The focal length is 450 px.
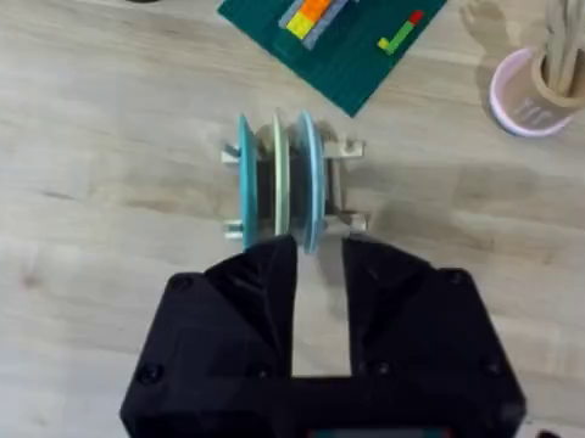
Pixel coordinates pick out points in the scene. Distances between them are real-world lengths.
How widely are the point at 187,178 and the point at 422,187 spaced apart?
217 mm

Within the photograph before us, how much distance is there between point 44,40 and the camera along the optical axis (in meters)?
0.424

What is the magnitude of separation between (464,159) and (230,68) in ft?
0.761

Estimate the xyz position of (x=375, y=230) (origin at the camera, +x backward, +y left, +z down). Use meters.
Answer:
(-0.407, -0.077, 0.011)

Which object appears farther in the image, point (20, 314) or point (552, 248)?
point (20, 314)

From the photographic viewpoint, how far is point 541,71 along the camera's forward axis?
0.341 metres

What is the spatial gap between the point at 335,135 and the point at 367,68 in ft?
0.222

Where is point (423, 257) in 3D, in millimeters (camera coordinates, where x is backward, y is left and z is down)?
(-404, -120, 35)

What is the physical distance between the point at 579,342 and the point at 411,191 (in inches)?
8.17

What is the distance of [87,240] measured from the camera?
1.386 feet

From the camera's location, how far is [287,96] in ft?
1.349

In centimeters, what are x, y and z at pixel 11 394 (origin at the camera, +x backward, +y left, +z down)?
(-42.7, 25.8, 16.3)

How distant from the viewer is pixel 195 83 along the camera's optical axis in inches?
16.37

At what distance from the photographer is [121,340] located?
42.1cm

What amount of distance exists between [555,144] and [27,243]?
496mm

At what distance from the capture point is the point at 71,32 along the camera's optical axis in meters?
0.422

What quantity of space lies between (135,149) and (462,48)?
31.6 cm

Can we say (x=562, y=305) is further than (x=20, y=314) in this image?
No

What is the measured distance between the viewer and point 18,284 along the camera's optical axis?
426 millimetres

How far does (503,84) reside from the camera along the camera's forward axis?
0.382 meters
